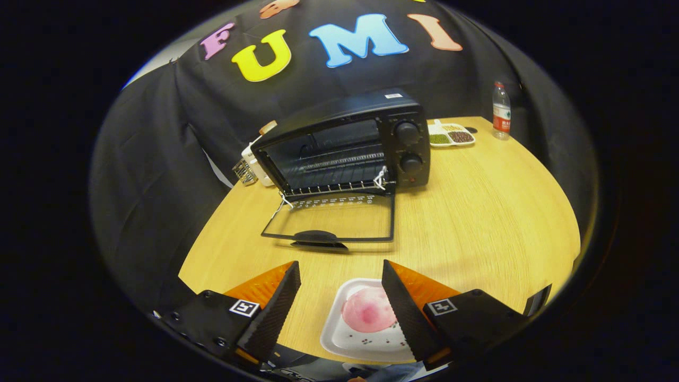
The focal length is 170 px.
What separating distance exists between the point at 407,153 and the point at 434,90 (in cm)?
53.0

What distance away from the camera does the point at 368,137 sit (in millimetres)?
462

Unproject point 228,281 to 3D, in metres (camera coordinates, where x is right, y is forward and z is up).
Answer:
(-0.275, 0.298, -0.230)

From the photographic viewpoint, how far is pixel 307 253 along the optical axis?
296mm

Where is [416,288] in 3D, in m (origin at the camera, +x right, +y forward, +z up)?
(0.046, 0.090, -0.067)

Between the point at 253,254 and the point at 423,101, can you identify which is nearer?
the point at 253,254

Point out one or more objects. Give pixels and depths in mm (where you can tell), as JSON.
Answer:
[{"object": "white divided dish", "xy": [451, 135], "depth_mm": 398}, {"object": "plastic water bottle", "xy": [501, 111]}, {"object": "wire rack", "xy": [339, 187]}, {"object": "handle", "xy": [318, 237], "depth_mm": 276}, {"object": "wooden table", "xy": [477, 222], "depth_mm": 218}, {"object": "small white tray", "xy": [339, 339]}]

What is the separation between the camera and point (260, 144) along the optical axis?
11.75 inches

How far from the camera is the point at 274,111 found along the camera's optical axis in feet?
2.101

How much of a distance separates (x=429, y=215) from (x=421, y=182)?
0.246 ft

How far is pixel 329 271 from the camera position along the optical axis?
0.256 meters

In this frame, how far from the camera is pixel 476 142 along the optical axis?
35.8cm

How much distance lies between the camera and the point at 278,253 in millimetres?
318

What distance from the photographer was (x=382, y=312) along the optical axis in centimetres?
16.6

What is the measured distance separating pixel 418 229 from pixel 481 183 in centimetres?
17.9

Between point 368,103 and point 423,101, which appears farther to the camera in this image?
point 423,101

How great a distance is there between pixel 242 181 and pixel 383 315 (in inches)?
28.07

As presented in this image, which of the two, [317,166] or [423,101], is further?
[423,101]
